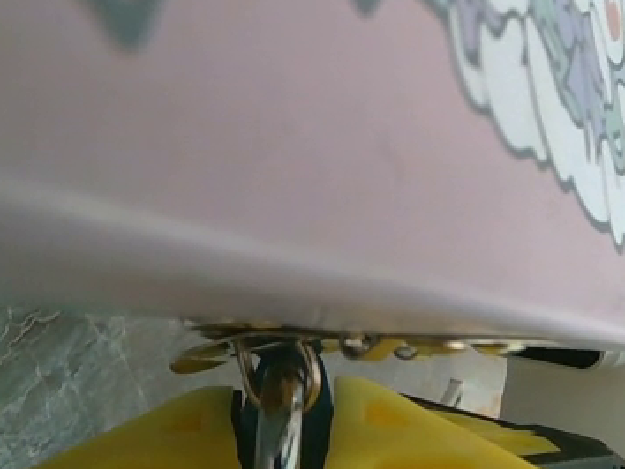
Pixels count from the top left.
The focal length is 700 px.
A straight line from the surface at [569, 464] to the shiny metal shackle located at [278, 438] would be 9.4 centimeters long.
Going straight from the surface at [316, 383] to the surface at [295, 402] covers 0.3 centimeters.
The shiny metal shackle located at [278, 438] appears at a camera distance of 7.2 centimeters.
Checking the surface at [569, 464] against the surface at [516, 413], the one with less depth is the surface at [569, 464].
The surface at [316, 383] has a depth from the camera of 7.4 centimeters.
